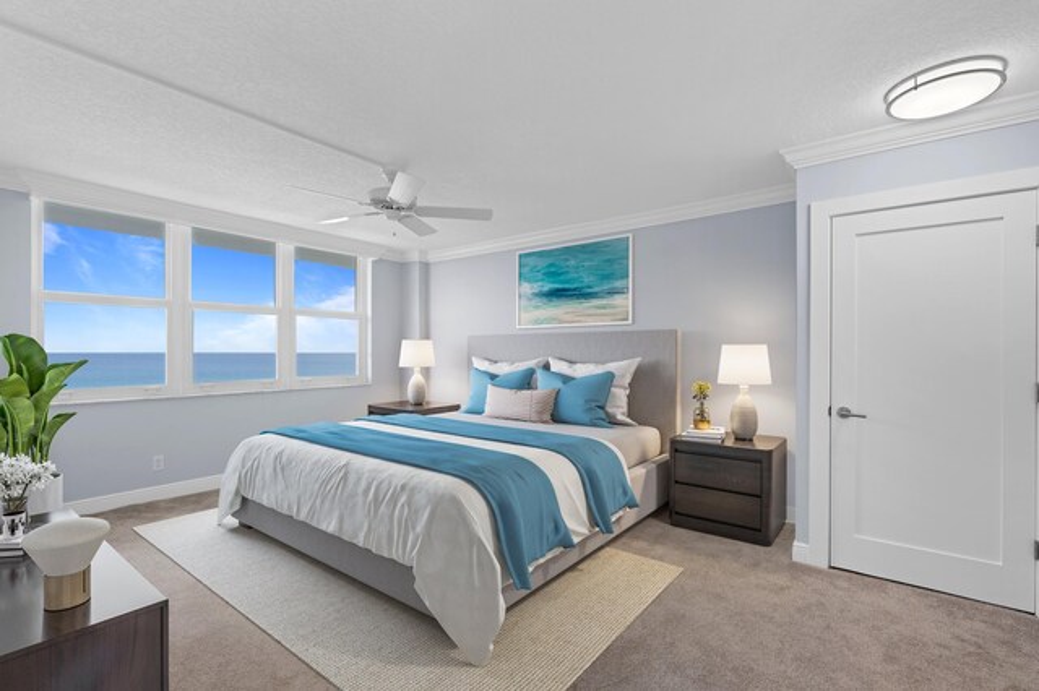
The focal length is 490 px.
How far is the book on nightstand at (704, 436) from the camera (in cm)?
354.5
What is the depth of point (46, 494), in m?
2.145
